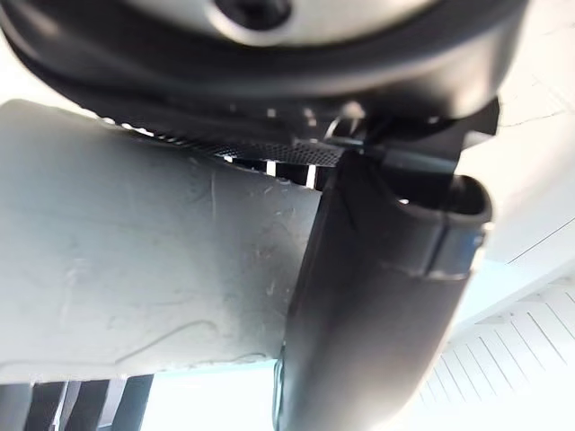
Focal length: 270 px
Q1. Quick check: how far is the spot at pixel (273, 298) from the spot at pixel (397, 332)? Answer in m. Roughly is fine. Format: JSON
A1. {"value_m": 0.04}

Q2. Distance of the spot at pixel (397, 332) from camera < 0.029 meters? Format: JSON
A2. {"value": false}

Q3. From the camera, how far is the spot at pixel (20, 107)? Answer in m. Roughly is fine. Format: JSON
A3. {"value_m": 0.06}

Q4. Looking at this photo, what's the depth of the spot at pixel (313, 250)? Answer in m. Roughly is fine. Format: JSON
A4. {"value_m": 0.06}

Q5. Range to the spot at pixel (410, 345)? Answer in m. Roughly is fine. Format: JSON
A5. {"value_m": 0.06}

